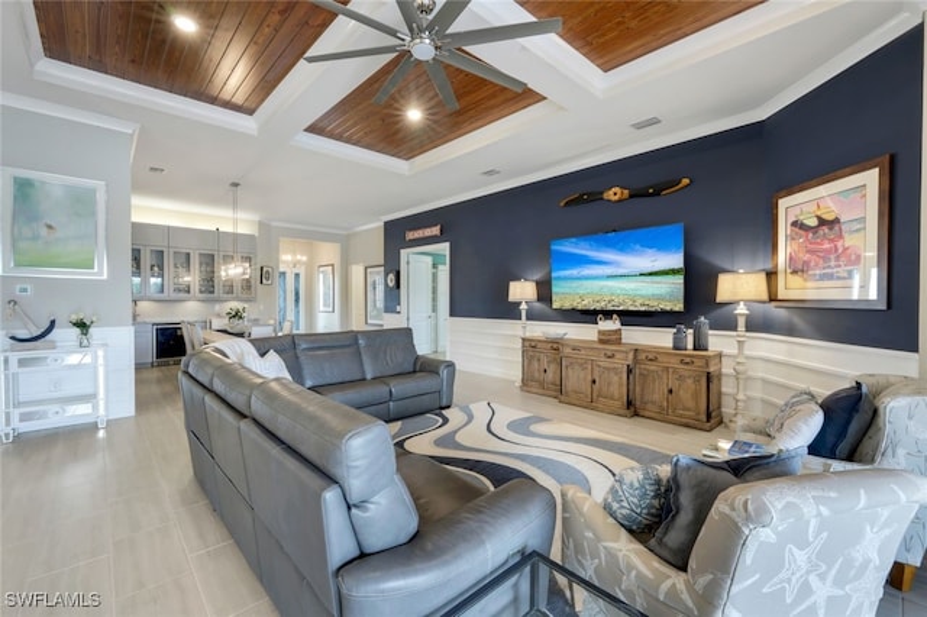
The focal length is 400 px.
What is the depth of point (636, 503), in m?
1.377
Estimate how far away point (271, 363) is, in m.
3.007
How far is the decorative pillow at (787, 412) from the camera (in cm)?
219.5
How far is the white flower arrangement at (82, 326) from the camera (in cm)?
377.5
